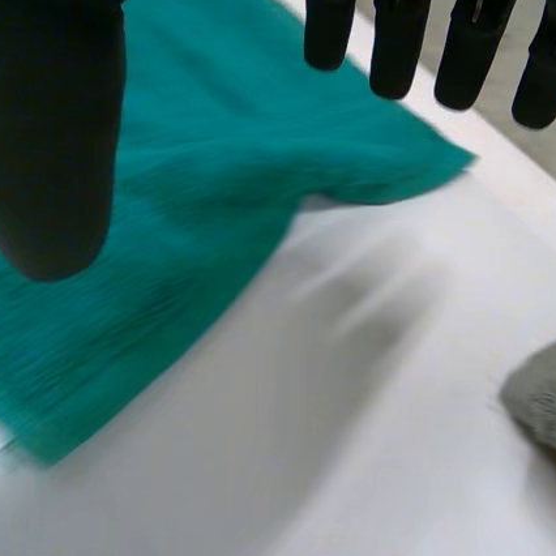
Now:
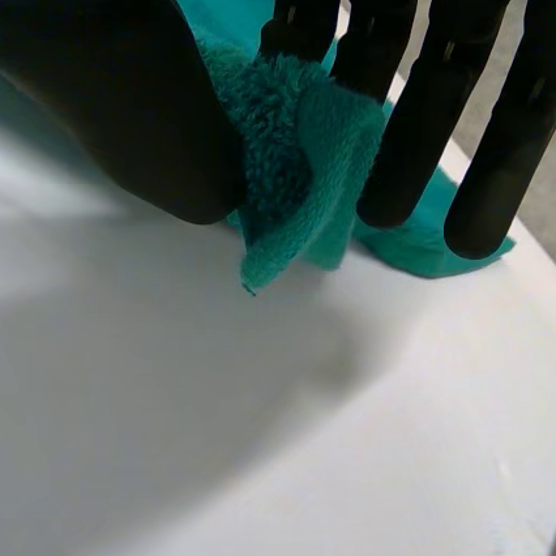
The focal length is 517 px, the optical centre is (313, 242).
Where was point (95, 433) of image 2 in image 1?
[173, 365]
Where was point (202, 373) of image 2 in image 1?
[231, 317]
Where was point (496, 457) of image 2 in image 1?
[459, 332]
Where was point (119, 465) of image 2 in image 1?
[192, 380]
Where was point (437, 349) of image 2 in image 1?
[406, 263]
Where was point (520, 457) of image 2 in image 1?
[480, 329]
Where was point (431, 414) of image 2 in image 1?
[403, 312]
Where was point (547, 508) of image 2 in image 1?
[503, 361]
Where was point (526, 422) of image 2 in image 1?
[487, 303]
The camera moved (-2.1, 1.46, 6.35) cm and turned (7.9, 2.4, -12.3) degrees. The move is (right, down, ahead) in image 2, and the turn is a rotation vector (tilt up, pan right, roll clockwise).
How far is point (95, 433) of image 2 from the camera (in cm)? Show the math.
Match in image 1: (173, 365)
Lens distortion: small
Without the rotation = (173, 365) rotated by (-7.9, -2.4, 12.3) degrees = (111, 408)
Parallax in y = 408 - 433 = -25 px
Pixels from centre = 408 - 242 = 166 px
Depth = (focal length * move down - pixels from centre * move ahead) / parallax = (517 * 1.46 - 166 * 6.35) / (-25) = (754.82 - 1054.1) / (-25) = -299.28 / (-25) = 12.0 cm
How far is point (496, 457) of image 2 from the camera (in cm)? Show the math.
Match in image 1: (459, 332)
Lens distortion: small
Without the rotation = (459, 332) rotated by (-7.9, -2.4, 12.3) degrees = (410, 434)
Parallax in x = 410 - 496 = -86 px
Pixels from centre = 410 - 313 = 97 px
Depth = (focal length * move right - pixels from centre * move ahead) / parallax = (517 * (-2.1) - 97 * 6.35) / (-86) = (-1085.7 - 615.95) / (-86) = -1701.65 / (-86) = 19.8 cm
